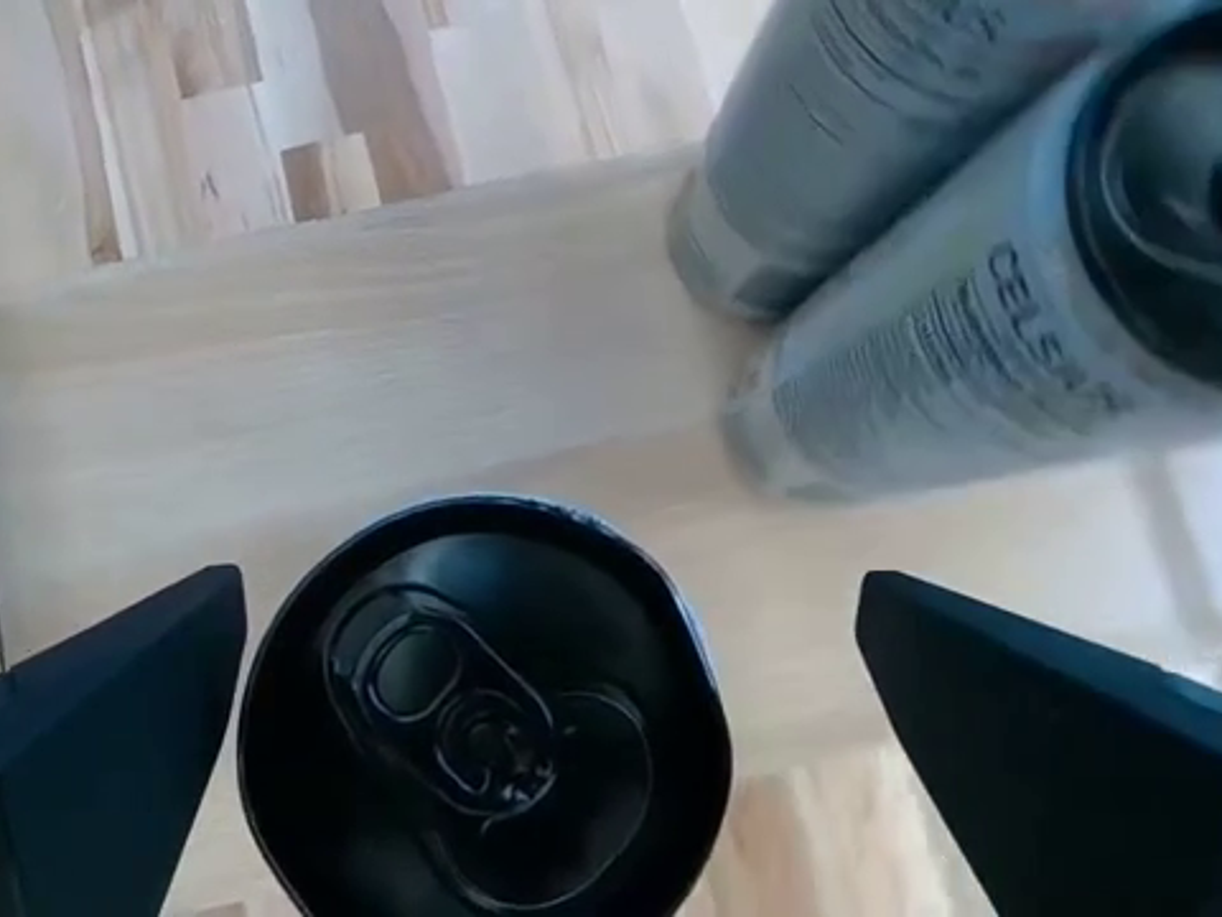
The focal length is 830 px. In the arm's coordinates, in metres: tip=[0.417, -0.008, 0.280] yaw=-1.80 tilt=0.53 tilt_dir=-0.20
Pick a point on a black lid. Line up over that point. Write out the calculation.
Black lid: at (1182, 131)
Going straight down, the gripper lands at: (539, 599)
Error right in the picture ~ 0.079 m
Error up in the picture ~ 0.059 m
Picture right, in the arm's axes = (cos(yaw), sin(yaw)) = (cos(-1.80), sin(-1.80)) = (-0.227, -0.974)
Picture up, in the arm's axes = (-sin(yaw), cos(yaw)) = (0.974, -0.227)
Move = error right * picture right + error up * picture up = 0.079 * (-0.227, -0.974) + 0.059 * (0.974, -0.227) = (0.040, -0.090) m
New position = tip + move = (0.417, -0.008) + (0.040, -0.090) = (0.457, -0.098) m
Length of the move = sqrt(0.040**2 + (-0.090)**2) = 0.098 m
Lined up before moving (within 0.02 m)? 0.098 >= 0.02, so no
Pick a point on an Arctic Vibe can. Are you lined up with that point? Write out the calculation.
Arctic Vibe can: at (1052, 329)
Going straight down, the gripper lands at: (539, 599)
Error right in the picture ~ 0.064 m
Error up in the picture ~ 0.035 m
Picture right, in the arm's axes = (cos(yaw), sin(yaw)) = (cos(-1.80), sin(-1.80)) = (-0.227, -0.974)
Picture up, in the arm's axes = (-sin(yaw), cos(yaw)) = (0.974, -0.227)
Move = error right * picture right + error up * picture up = 0.064 * (-0.227, -0.974) + 0.035 * (0.974, -0.227) = (0.020, -0.070) m
New position = tip + move = (0.417, -0.008) + (0.020, -0.070) = (0.437, -0.078) m
Length of the move = sqrt(0.020**2 + (-0.070)**2) = 0.073 m
Lined up (within 0.02 m)? 0.073 >= 0.02, so no
